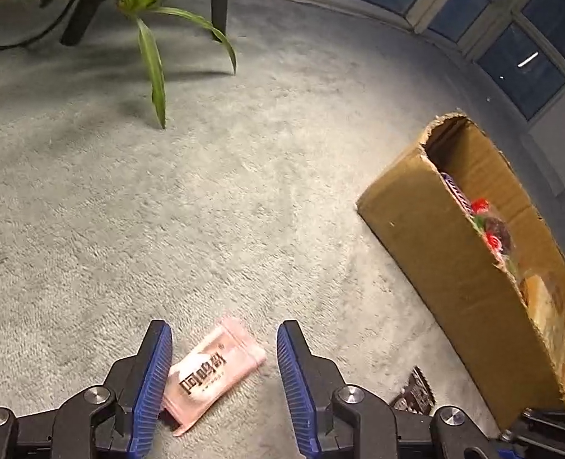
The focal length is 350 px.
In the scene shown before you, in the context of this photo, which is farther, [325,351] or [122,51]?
[122,51]

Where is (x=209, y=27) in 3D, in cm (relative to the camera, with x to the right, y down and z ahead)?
(-4.2, -13.1, 19.2)

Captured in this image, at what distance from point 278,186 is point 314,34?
28.5 centimetres

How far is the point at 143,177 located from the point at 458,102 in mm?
623

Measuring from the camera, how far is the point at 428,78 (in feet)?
1.777

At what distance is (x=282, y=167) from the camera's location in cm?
20.5

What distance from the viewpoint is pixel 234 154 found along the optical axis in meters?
0.191

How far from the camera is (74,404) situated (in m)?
0.065

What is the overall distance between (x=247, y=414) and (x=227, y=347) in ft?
0.094

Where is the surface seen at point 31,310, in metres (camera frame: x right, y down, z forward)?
(-0.090, 0.030, 0.099)

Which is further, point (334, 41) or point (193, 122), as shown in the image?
point (334, 41)

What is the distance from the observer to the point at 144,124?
0.171 metres

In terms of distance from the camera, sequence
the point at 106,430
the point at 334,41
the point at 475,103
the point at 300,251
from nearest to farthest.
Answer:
the point at 106,430
the point at 300,251
the point at 334,41
the point at 475,103

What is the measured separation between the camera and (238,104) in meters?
0.219

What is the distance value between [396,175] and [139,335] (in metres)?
0.153

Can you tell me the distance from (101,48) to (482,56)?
166.1 cm

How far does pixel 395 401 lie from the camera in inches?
6.00

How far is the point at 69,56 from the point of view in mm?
172

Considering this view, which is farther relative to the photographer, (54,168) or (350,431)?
(54,168)

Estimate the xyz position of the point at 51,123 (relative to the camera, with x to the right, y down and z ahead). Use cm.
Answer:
(-11.6, -5.6, 14.2)

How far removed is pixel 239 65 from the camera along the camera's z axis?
249 mm

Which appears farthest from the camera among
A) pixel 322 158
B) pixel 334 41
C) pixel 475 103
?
pixel 475 103

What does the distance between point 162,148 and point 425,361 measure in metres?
0.192
